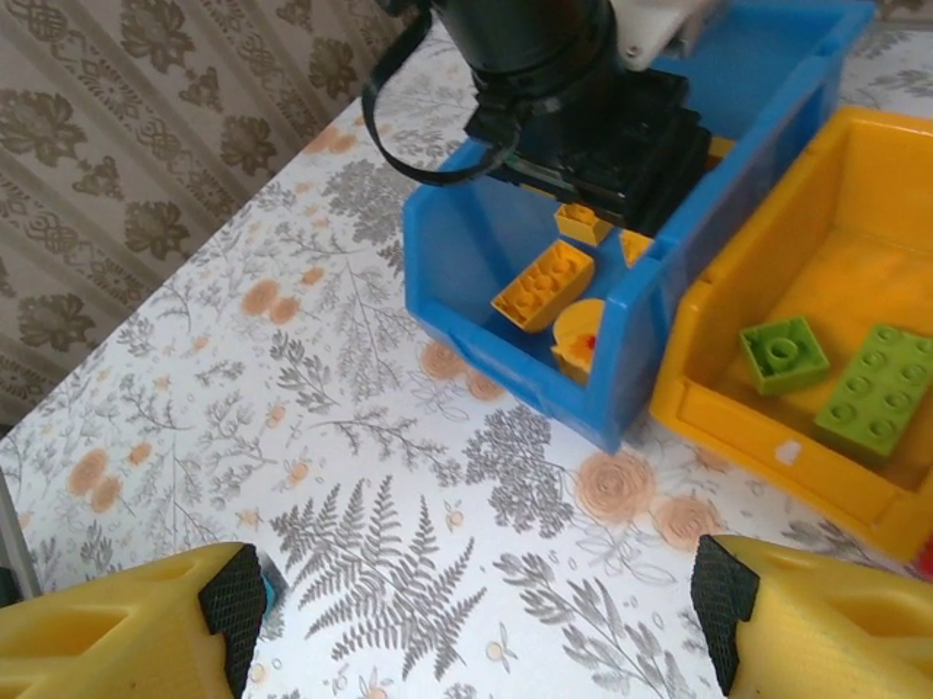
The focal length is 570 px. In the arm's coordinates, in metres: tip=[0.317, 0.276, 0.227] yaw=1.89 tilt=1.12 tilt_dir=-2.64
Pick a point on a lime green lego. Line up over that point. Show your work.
Lime green lego: at (785, 356)
Going straight down, the gripper lands at: (645, 693)
Gap right in the picture ≈ 0.102 m
Gap up in the picture ≈ 0.143 m
Picture right, in the arm's axes = (cos(yaw), sin(yaw)) = (cos(1.89), sin(1.89)) = (-0.314, 0.949)
Picture up, in the arm's axes = (-sin(yaw), cos(yaw)) = (-0.949, -0.314)
Move = gap right * picture right + gap up * picture up = 0.102 * (-0.314, 0.949) + 0.143 * (-0.949, -0.314) = (-0.168, 0.052) m
New position = tip + move = (0.317, 0.276) + (-0.168, 0.052) = (0.149, 0.328) m
Distance to move = sqrt((-0.168)^2 + 0.052^2) = 0.176 m
Lined up to begin with (within 0.02 m)? 0.176 >= 0.02, so no
